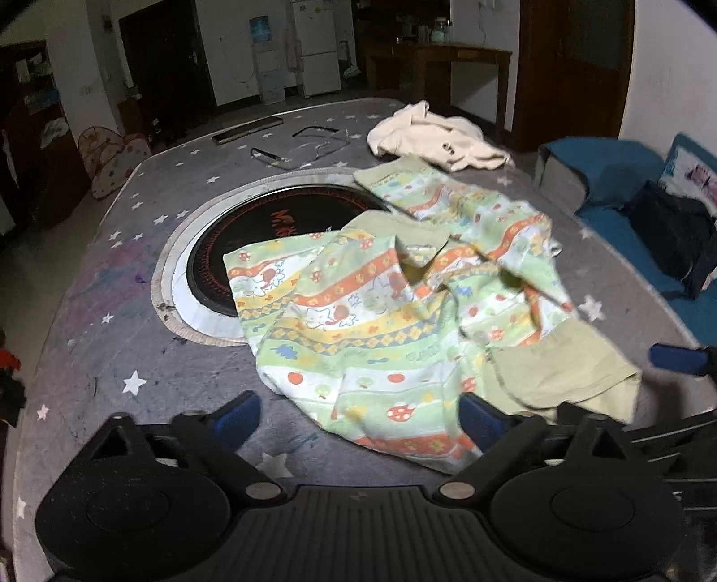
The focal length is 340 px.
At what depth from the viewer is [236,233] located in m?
0.37

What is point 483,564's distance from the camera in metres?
0.04

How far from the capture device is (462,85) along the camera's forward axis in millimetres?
2216

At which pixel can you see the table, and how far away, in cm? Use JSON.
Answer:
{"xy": [135, 358], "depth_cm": 25.1}

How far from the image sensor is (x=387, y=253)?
19.8 centimetres

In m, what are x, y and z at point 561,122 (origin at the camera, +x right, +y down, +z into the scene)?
(1.367, -1.312, 1.681)

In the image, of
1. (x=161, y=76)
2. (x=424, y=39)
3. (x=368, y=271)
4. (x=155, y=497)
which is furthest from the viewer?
(x=161, y=76)

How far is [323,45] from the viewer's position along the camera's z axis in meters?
3.09

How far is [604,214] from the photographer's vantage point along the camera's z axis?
0.87m

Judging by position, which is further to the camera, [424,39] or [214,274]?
[424,39]

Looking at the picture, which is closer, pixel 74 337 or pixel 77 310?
pixel 74 337

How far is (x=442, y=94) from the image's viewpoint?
2.48 meters

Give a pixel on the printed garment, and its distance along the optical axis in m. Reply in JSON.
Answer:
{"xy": [359, 314], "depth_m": 0.231}

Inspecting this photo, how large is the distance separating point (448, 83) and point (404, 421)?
3.12m

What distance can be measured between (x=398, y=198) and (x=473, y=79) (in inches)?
101.17

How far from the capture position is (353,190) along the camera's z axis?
0.41 metres

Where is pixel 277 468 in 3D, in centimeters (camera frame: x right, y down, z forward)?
(-5.1, 9.5, 18.6)

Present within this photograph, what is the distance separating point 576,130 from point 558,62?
20.14 inches

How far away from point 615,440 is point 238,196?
1.582 ft
